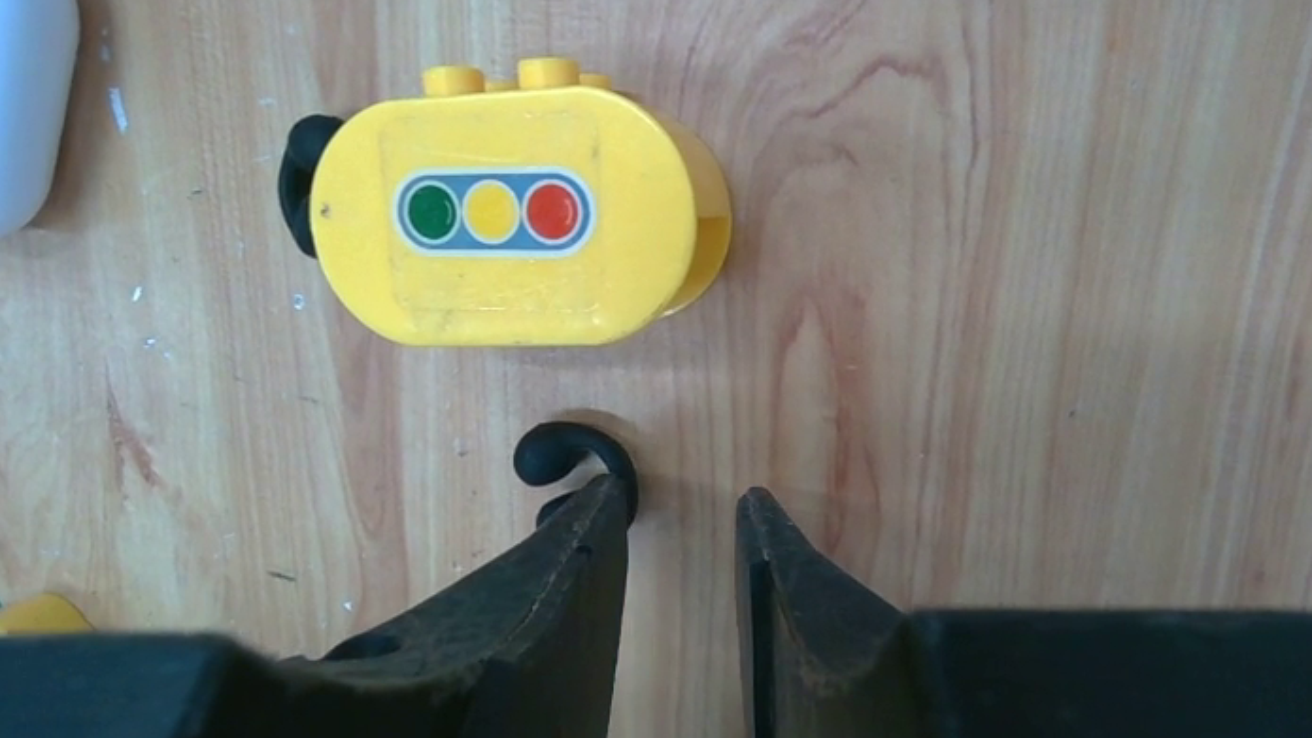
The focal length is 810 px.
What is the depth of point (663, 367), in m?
0.156
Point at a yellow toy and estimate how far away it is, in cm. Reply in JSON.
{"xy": [514, 208], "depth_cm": 12.1}
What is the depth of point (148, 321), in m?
0.177
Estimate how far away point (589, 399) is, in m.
0.160
